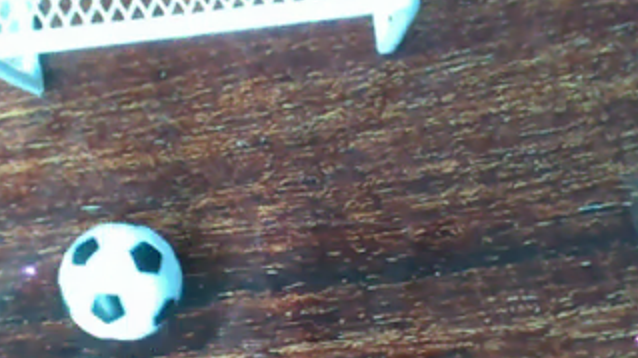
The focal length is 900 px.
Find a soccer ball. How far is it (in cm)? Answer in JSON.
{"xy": [121, 265], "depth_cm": 25.4}
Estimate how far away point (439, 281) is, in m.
0.29
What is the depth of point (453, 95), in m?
0.29
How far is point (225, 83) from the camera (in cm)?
28.5
